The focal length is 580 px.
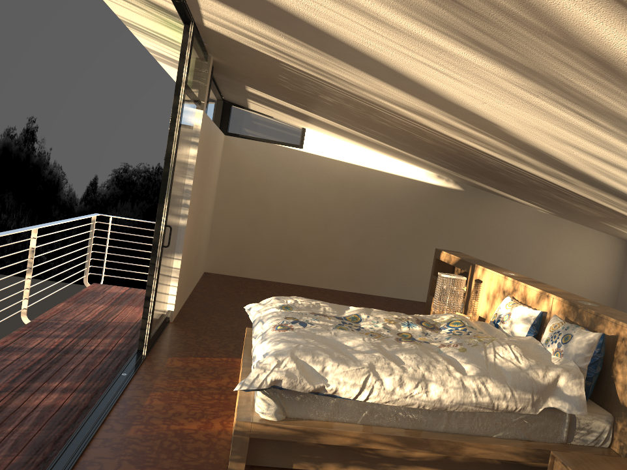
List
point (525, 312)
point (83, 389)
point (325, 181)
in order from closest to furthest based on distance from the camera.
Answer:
point (83, 389) < point (525, 312) < point (325, 181)

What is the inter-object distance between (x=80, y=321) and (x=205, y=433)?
2.27 m

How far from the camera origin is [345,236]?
8.56 metres

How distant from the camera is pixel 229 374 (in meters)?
4.29

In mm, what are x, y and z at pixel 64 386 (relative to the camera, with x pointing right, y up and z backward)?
(-1508, -920, -3641)

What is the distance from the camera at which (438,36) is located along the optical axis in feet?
9.03

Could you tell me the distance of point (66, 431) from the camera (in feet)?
10.1

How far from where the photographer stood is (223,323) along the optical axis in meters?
5.73

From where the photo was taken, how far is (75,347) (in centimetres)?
439

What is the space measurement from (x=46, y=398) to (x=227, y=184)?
5.20m

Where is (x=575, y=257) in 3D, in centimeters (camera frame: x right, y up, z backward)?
(418, -37, -891)

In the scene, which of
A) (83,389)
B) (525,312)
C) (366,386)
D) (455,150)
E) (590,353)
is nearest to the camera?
(366,386)

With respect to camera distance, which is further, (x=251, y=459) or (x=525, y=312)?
(x=525, y=312)

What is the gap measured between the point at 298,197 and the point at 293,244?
69cm

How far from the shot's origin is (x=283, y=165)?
8.39m

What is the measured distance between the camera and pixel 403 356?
3214 mm

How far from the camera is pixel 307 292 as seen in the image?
8069mm

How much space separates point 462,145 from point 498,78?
2411 mm

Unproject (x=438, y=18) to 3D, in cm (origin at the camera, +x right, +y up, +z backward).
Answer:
(56, 96, -253)

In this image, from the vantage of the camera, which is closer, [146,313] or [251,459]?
[251,459]

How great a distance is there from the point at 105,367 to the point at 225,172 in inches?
183

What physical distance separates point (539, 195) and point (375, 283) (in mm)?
2791

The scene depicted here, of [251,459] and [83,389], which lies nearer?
[251,459]
